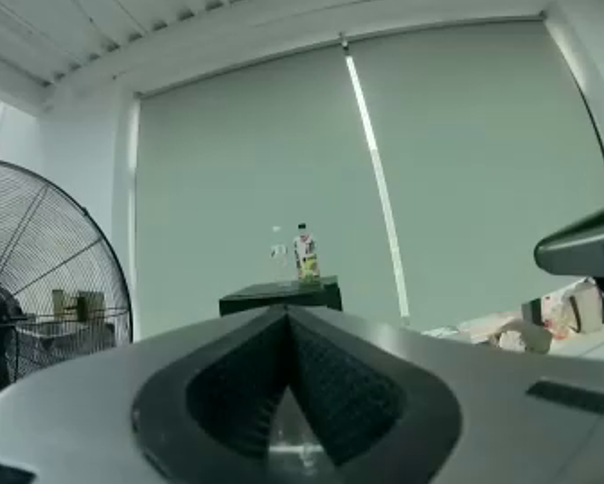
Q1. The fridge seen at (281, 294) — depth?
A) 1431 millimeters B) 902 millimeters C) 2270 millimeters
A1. B

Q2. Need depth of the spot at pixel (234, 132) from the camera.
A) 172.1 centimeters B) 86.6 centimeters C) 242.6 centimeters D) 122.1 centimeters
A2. A

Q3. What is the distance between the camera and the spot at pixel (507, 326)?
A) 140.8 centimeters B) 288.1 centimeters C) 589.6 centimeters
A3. A

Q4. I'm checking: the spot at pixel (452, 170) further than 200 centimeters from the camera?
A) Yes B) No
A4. B

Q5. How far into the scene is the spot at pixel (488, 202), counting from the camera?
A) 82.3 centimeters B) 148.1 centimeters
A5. B

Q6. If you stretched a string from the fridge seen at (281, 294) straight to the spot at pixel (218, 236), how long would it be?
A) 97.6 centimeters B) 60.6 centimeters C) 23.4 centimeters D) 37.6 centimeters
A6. A

